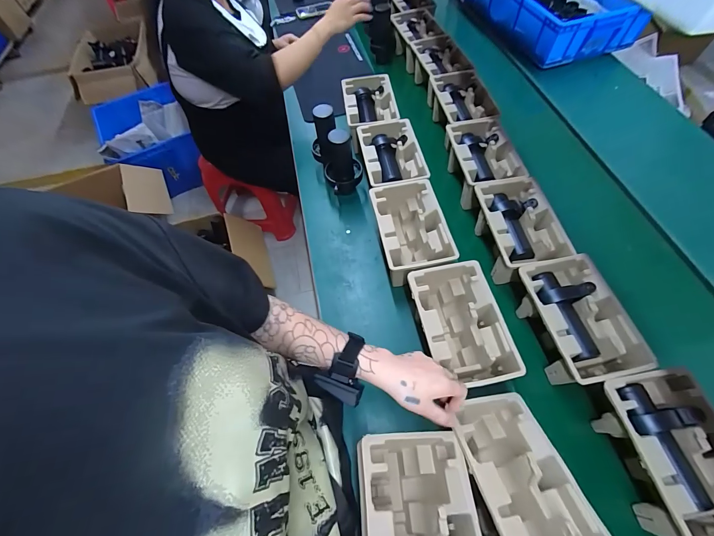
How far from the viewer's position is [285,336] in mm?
398

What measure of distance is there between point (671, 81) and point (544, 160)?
97.1 cm

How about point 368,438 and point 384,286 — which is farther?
point 384,286

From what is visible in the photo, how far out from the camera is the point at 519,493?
443mm

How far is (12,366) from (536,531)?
56.7 centimetres

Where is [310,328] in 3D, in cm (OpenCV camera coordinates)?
(-6.0, 7.9, 40.8)

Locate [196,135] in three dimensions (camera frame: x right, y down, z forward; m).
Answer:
(-0.612, -0.507, 1.182)

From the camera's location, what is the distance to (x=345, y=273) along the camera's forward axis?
0.74 metres

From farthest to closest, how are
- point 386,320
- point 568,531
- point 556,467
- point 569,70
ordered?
point 569,70 → point 386,320 → point 556,467 → point 568,531

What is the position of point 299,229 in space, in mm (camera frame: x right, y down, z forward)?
(-322, -218, 1764)

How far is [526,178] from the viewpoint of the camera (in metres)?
0.72

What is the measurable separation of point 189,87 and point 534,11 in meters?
1.21

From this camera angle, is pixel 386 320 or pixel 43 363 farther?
pixel 386 320

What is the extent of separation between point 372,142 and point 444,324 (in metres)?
0.50

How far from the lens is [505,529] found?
1.201ft

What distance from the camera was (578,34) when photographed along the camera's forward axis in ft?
3.38

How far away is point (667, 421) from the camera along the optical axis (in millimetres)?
479

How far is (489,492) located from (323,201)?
73.5 centimetres

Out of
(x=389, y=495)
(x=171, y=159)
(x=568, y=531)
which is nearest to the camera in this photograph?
(x=568, y=531)

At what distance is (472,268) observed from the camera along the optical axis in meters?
0.61

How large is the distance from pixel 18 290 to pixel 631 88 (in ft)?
5.20

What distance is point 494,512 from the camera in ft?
1.25

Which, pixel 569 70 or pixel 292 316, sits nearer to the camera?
pixel 292 316
